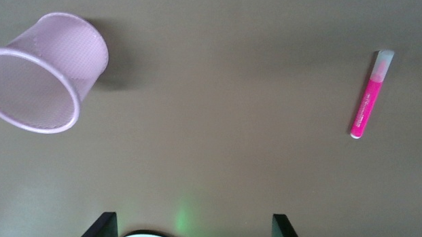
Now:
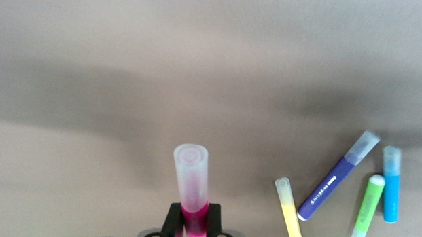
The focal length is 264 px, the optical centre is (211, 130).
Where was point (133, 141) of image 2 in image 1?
[299, 44]
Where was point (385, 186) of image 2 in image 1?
out of view
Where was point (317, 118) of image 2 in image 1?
out of view
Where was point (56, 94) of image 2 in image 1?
[242, 16]
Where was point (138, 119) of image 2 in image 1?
[304, 22]
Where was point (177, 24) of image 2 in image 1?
out of view
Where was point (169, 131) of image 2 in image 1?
[330, 27]
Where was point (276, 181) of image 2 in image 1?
out of view
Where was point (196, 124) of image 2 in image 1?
[354, 15]
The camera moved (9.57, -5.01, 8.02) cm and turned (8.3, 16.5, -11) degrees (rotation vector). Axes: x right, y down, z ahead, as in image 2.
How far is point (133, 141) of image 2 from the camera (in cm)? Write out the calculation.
Match in image 1: (299, 44)
Lens distortion: small
Corrected for the turn = (299, 44) rotated by (-8.3, -16.5, 11) degrees = (229, 98)
Parallax in x = 229 − 133 = 96 px
Pixels from centre = 229 − 211 = 18 px
Depth = (focal length × move right − pixels from centre × move ahead) ÷ parallax = (264 × 9.57 − 18 × 8.02) ÷ 96 = (2526.48 − 144.36) ÷ 96 = 2382.12 ÷ 96 = 24.8 cm
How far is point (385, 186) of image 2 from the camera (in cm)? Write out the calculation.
Match in image 1: out of view, so can't triangulate
Estimated depth ≈ 30.8 cm
